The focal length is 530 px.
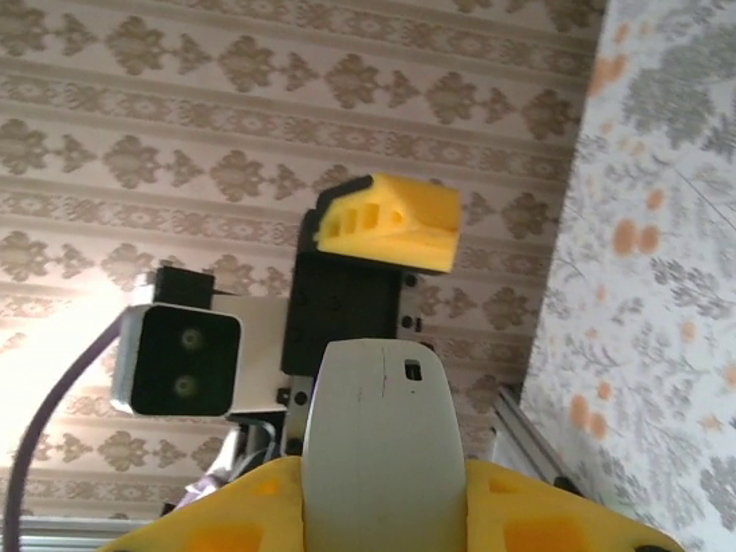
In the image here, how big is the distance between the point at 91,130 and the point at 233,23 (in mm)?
226

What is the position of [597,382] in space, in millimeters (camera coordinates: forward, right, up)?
(562, 250, -116)

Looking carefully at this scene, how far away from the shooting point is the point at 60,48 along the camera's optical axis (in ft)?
2.12

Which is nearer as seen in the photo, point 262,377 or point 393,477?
point 393,477

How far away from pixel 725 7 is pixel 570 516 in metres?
0.53

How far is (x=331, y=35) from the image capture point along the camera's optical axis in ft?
2.22

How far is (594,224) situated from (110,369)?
678 millimetres

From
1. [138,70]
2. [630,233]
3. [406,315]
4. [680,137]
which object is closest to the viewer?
[406,315]

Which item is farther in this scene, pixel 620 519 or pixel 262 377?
pixel 262 377

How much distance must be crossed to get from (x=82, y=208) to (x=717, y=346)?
28.66 inches

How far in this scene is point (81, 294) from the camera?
2.358ft

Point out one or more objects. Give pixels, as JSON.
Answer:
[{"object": "thin purple cable", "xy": [16, 488]}]

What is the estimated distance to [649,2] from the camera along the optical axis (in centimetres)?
54.7

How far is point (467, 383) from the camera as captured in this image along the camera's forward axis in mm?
810

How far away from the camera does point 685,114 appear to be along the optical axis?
474 millimetres

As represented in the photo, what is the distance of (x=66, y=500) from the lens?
2.588 ft

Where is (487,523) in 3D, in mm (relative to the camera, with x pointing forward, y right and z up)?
(68, 16, -33)

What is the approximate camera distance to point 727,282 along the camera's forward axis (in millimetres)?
404
